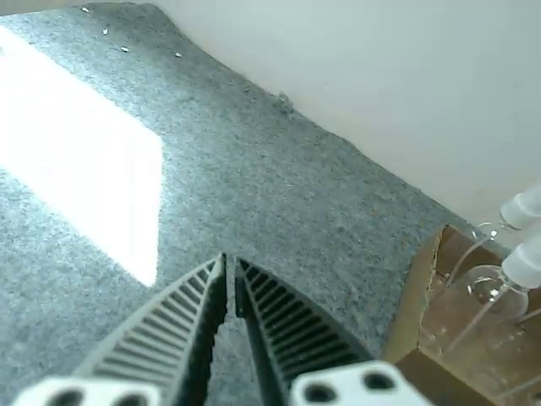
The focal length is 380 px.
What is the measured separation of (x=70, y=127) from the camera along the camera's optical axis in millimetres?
345

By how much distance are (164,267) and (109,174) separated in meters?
0.102

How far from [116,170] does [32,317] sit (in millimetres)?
139

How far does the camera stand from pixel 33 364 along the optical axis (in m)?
0.209

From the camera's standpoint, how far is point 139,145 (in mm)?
354

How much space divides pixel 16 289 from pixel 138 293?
71 millimetres

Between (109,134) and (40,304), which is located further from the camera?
(109,134)

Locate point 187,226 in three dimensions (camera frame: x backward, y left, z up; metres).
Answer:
(-0.308, 0.066, -0.017)

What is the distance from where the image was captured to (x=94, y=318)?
23.5cm

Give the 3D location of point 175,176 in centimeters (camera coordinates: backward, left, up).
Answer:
(-34.2, 8.4, 2.6)

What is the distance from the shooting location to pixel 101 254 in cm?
26.8

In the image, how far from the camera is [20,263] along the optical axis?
0.246 metres

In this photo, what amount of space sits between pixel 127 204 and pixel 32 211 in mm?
64

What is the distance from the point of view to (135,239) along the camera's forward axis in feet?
0.938

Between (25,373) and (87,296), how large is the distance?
0.053 metres

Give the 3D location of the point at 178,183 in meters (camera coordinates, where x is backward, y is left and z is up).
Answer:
(-0.338, 0.080, 0.020)

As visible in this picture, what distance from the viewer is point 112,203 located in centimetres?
30.1

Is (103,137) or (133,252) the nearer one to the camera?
(133,252)

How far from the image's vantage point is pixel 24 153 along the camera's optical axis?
0.309 metres

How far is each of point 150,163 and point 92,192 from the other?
5.9cm

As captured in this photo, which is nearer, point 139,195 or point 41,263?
point 41,263
